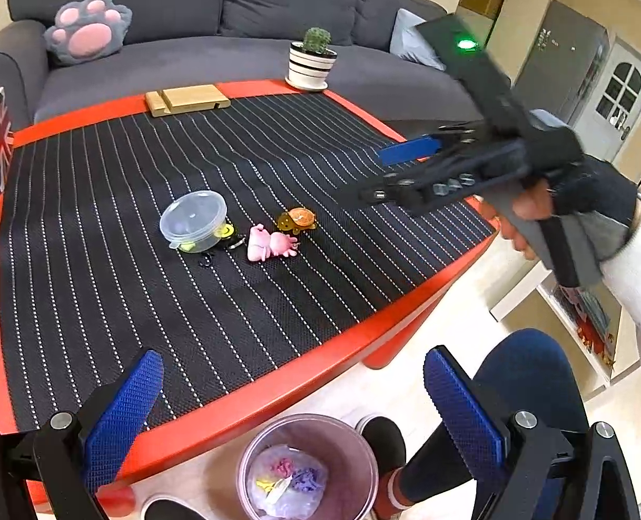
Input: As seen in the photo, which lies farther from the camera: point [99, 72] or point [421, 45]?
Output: Of the two, point [99, 72] and point [421, 45], the farther is point [421, 45].
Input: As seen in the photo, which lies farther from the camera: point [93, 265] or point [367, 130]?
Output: Of the two, point [93, 265] and point [367, 130], the farther is point [367, 130].
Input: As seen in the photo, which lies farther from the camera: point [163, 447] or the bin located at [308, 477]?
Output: Of the two, point [163, 447] and the bin located at [308, 477], the farther is the bin located at [308, 477].
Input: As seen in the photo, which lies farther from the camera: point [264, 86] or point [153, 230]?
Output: Of the two, point [264, 86] and point [153, 230], the farther is point [264, 86].
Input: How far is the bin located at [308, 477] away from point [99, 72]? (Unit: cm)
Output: The estimated distance from point [99, 72] to the bin located at [308, 477] is 105 centimeters.
